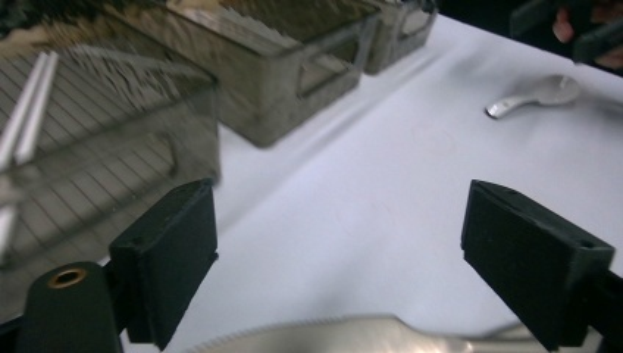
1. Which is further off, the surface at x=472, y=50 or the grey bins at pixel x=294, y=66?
When the surface at x=472, y=50 and the grey bins at pixel x=294, y=66 are compared by camera distance, the farther is the surface at x=472, y=50.
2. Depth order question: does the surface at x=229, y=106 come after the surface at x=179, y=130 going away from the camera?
yes
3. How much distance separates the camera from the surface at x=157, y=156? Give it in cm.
Seen from the camera, the surface at x=157, y=156 lies at a depth of 22.3 cm.
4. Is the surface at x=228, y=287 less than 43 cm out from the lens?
yes
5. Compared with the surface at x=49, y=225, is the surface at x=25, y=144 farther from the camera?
yes
